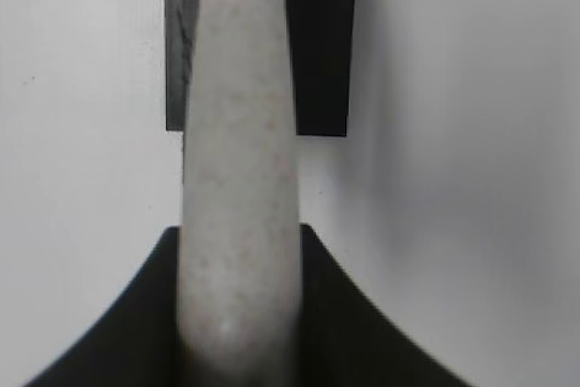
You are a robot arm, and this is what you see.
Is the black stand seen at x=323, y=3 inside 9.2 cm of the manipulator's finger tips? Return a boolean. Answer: False
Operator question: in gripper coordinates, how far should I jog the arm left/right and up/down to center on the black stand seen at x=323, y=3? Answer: 3.5 cm right, 2.9 cm up
